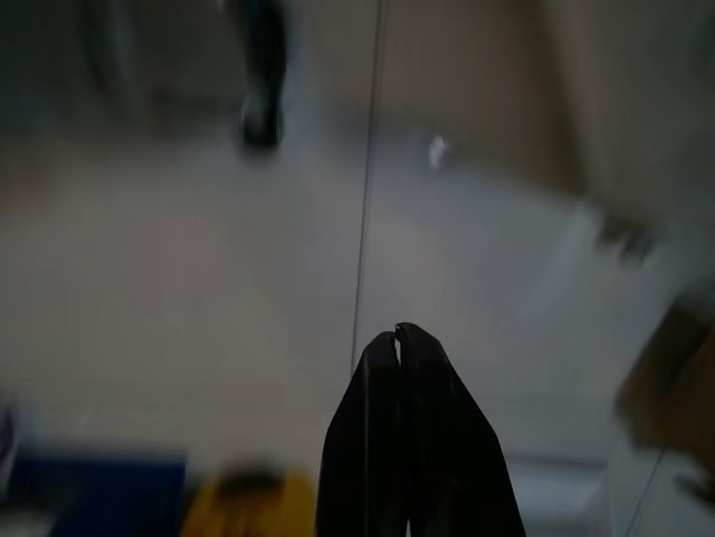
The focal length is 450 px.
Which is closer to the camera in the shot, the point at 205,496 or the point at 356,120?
the point at 356,120

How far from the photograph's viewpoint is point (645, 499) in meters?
0.77

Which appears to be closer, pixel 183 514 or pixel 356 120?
pixel 356 120

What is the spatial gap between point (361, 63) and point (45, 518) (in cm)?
85.2

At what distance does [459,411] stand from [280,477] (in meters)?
0.79

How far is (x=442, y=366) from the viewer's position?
0.09 meters

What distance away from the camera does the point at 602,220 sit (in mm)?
577

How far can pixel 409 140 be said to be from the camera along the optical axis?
21.20 inches

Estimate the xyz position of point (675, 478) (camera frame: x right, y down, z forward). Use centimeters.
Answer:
(54.4, 36.5, 76.6)

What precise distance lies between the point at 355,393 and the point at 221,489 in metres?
0.81

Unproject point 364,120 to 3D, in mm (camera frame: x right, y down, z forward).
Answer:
(9, -168, 527)

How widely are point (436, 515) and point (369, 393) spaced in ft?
0.07

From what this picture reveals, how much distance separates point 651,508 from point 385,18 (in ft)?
2.92

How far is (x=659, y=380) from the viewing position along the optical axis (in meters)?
0.73

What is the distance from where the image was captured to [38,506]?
740 mm

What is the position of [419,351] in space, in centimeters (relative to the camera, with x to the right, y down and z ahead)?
(1.2, 1.7, 8.7)

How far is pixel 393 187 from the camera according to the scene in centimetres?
55.4

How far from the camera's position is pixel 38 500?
74.4cm

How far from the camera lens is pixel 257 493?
76.0 cm

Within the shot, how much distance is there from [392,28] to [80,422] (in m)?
0.75
